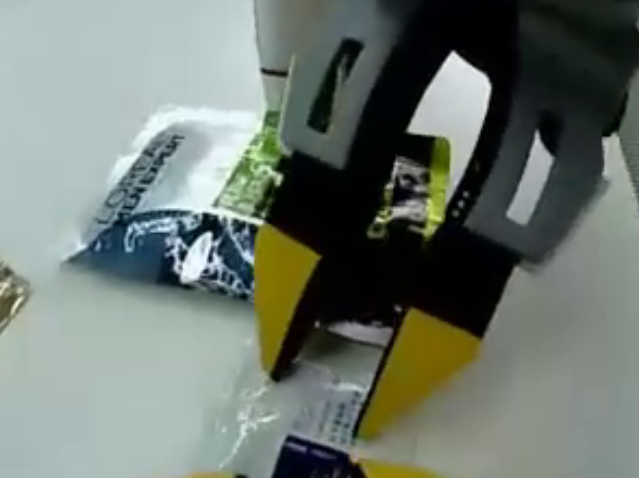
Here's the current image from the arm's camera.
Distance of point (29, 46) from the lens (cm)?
34.7 cm from the camera.
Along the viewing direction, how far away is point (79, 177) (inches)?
Its depth is about 8.3 in.
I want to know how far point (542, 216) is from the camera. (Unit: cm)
Looks like 9.9 cm.
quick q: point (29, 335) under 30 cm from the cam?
Yes.
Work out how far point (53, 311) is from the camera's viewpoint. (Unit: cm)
Around 15.8 cm.
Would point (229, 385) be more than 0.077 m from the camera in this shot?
Yes.
